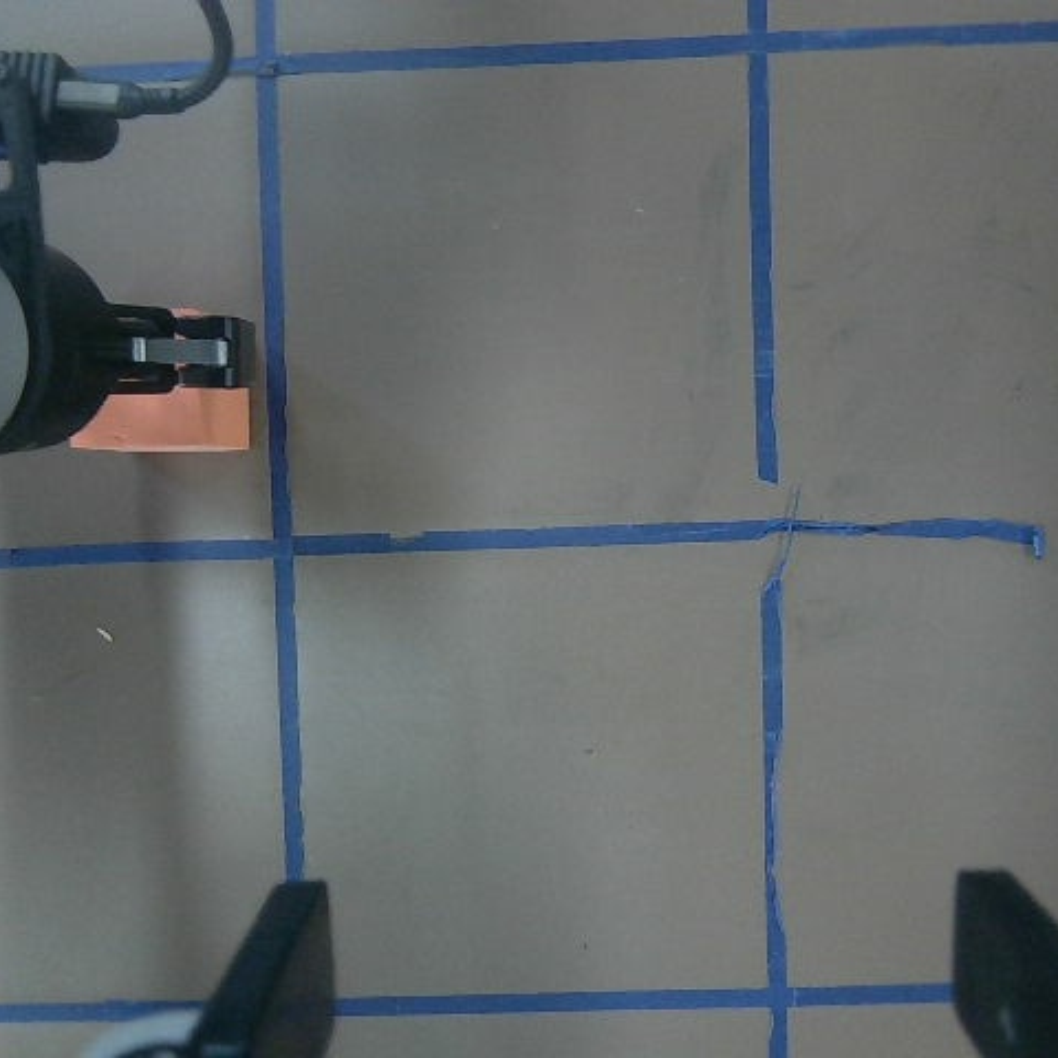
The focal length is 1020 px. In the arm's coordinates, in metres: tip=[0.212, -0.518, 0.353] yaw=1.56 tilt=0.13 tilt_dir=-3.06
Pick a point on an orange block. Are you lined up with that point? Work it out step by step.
Orange block: pixel (186, 419)
Going straight down, the gripper lands at: (601, 664)
Offset right in the picture ≈ -0.181 m
Offset up in the picture ≈ 0.118 m
Picture right, in the arm's axes = (cos(yaw), sin(yaw)) = (cos(1.56), sin(1.56)) = (0.011, 1.000)
Picture up, in the arm's axes = (-sin(yaw), cos(yaw)) = (-1.000, 0.011)
Move = offset right * picture right + offset up * picture up = -0.181 * (0.011, 1.000) + 0.118 * (-1.000, 0.011) = (-0.120, -0.180) m
Target = tip + move = (0.212, -0.518) + (-0.120, -0.180) = (0.092, -0.698) m
Length of the move = sqrt((-0.120)^2 + (-0.180)^2) = 0.216 m
Lined up (within 0.02 m)? 0.216 >= 0.02, so no
